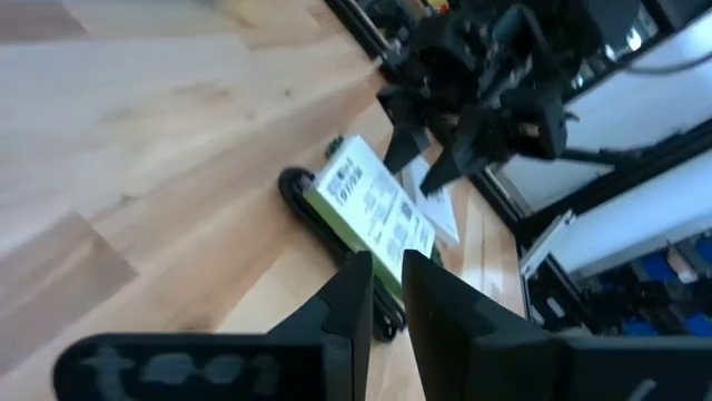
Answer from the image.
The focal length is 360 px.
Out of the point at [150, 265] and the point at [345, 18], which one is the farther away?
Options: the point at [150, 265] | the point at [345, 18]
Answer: the point at [345, 18]
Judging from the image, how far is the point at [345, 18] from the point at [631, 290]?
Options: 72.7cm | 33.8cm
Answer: 72.7cm
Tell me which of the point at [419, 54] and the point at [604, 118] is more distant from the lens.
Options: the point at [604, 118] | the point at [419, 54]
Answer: the point at [604, 118]
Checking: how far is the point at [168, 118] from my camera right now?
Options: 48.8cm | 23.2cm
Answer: 23.2cm
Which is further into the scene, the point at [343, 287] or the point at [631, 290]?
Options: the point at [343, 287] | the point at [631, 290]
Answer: the point at [631, 290]
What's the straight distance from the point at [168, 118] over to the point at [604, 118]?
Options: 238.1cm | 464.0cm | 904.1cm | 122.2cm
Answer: 464.0cm
